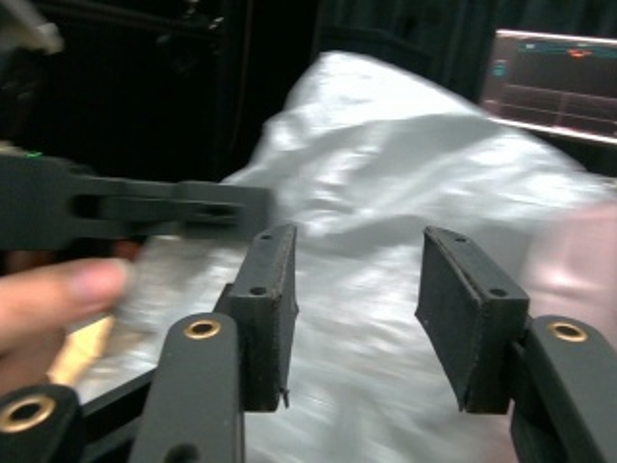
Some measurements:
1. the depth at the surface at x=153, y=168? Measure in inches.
It's 61.4 inches away.
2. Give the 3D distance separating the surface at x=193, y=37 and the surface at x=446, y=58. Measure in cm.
Looks like 119.1 centimetres.
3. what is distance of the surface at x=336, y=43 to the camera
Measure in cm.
Maybe 157.1 centimetres.
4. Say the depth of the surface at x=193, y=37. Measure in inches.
I'd estimate 55.2 inches.
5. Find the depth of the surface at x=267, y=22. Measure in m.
1.420 metres, roughly.
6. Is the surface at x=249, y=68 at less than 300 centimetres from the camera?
yes
